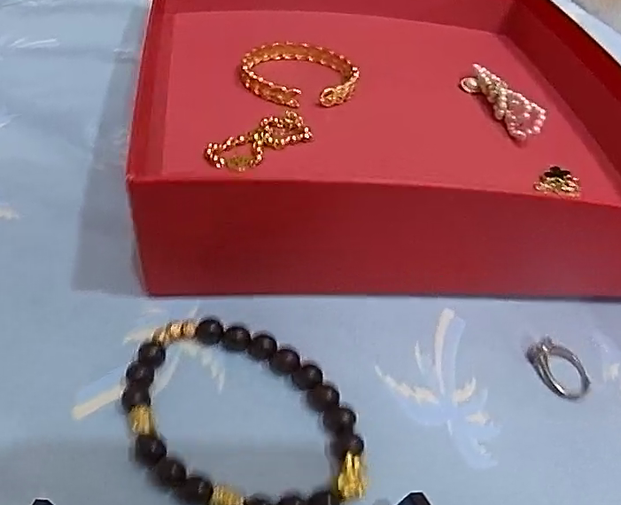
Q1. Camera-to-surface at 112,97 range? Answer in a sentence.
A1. In this image, the depth of the surface at 112,97 is roughly 253 millimeters.

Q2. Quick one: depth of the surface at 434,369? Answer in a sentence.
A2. Seen from the camera, the surface at 434,369 lies at a depth of 163 millimeters.

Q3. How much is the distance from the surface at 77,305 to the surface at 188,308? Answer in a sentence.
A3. The surface at 77,305 and the surface at 188,308 sit about 35 millimeters from each other.

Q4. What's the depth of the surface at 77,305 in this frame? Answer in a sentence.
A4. The picture puts the surface at 77,305 at a depth of 159 millimeters.

